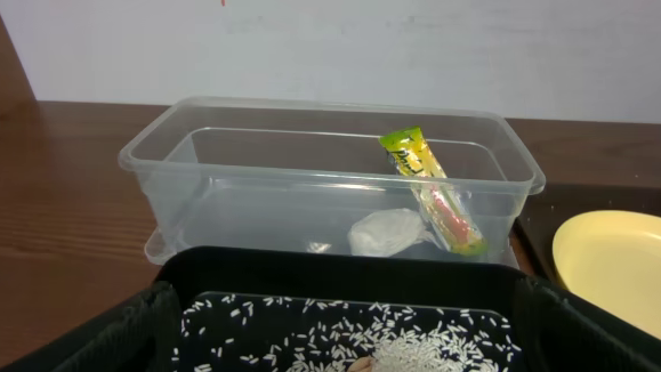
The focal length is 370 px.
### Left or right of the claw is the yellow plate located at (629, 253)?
The answer is right.

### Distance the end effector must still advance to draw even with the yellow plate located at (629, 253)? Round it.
Looks like 0.20m.

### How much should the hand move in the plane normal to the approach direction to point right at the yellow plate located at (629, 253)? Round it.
Move the gripper 0.26m to the right and 0.15m down.

